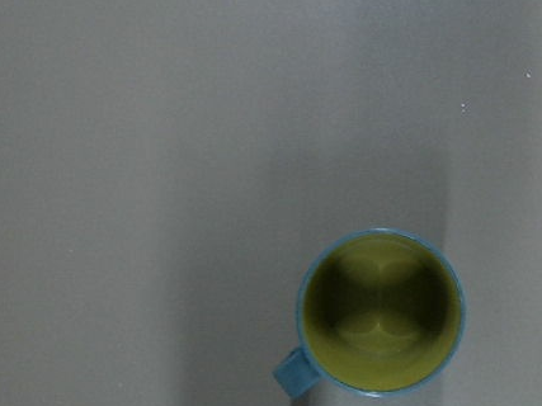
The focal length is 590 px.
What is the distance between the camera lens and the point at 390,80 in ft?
1.318

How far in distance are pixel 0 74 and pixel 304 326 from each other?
298 mm

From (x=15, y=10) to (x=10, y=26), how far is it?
0.012 metres

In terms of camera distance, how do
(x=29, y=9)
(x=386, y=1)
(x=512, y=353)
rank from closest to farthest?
1. (x=512, y=353)
2. (x=386, y=1)
3. (x=29, y=9)

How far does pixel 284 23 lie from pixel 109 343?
25.4cm

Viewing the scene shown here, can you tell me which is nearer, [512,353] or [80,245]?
[512,353]

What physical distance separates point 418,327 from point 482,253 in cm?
6.6

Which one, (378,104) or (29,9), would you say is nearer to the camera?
(378,104)

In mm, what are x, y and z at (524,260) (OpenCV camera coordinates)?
(169, 38, 378)

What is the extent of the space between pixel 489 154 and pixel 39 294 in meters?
0.326

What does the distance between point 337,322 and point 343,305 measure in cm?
1.3

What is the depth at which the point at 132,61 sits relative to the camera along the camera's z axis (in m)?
0.429

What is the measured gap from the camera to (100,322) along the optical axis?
41.6 centimetres

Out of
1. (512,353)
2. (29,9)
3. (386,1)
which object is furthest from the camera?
(29,9)

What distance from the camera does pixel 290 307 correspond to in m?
0.400

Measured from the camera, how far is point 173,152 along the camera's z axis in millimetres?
419

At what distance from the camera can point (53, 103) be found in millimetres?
435

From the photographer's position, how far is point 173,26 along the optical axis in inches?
16.84

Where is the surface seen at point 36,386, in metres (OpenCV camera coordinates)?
(-0.161, 0.127, 0.419)

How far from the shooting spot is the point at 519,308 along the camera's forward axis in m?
0.376

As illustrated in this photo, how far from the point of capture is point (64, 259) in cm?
42.4

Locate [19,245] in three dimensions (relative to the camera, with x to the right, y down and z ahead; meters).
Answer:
(-0.176, 0.030, 0.430)

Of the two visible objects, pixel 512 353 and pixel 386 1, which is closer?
pixel 512 353
